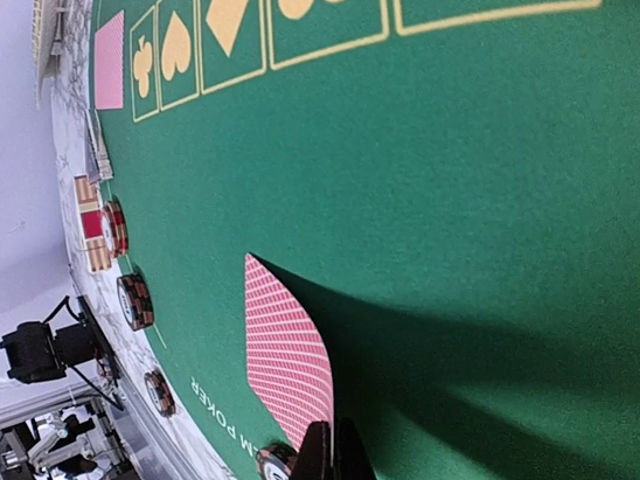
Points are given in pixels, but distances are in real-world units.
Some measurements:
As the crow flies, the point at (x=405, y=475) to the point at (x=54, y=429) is 150 cm.
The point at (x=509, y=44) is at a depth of 6 cm.
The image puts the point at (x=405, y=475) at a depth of 10 cm.
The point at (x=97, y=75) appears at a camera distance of 26 cm.
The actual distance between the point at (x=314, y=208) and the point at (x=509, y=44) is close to 7 cm.
